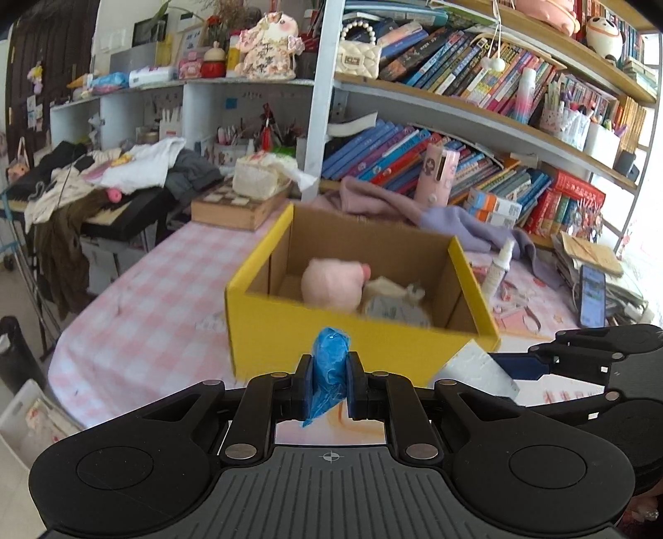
### Is the distance from the camera to the spot at (590, 244) greater than the distance to the spot at (216, 349)? Reply YES or NO.
YES

### Which of the two, the spot at (466, 133) or the spot at (374, 507), is further from the camera?
That would be the spot at (466, 133).

### Tell me how far into the scene the spot at (378, 27) sits, measured from the camera. Give it in metres.
0.529 metres or so.

### Quick one: depth of the spot at (519, 295)? Give it in metres.
0.538 metres or so.

### Range to the spot at (572, 204)? Give it in metres.
Approximately 0.732 metres.

